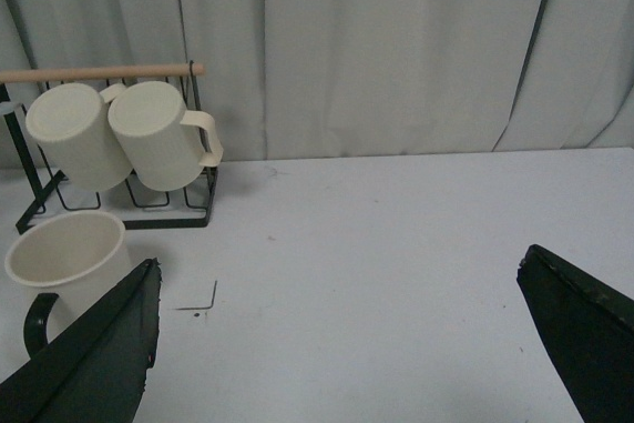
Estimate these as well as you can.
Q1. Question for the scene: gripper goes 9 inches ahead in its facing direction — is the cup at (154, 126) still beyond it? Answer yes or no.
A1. Yes

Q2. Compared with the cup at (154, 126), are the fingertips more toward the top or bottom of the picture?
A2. Bottom

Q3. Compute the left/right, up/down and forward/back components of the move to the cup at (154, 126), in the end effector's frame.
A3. 5.3 inches to the left; 4.3 inches down; 11.9 inches forward

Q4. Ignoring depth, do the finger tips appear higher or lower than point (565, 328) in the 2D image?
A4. Higher

